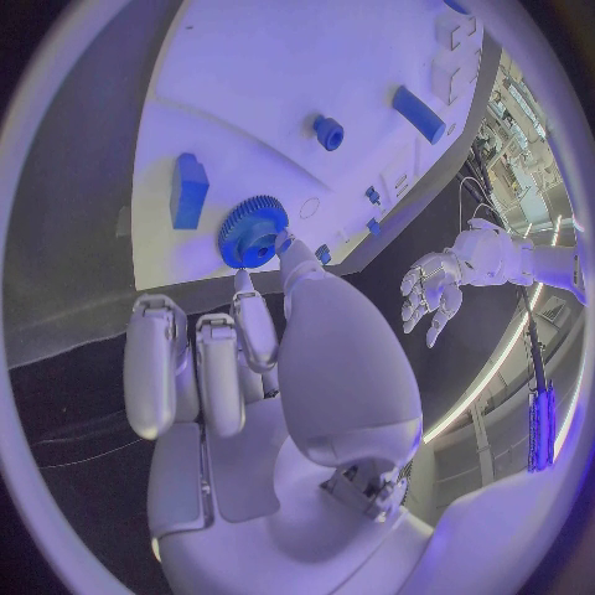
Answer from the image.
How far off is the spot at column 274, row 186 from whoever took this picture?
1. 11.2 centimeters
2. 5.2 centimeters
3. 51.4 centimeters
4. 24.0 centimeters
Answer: 1. 11.2 centimeters
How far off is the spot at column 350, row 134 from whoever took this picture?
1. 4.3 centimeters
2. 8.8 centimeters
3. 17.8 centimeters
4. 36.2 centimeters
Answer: 2. 8.8 centimeters
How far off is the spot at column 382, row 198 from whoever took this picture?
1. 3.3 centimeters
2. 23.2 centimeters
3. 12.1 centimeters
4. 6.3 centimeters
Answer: 2. 23.2 centimeters
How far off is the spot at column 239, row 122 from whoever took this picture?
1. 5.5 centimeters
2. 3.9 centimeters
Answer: 1. 5.5 centimeters
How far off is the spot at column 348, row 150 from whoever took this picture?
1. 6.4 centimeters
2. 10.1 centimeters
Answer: 2. 10.1 centimeters
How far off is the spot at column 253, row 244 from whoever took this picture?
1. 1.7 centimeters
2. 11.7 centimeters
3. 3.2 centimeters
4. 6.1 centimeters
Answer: 2. 11.7 centimeters
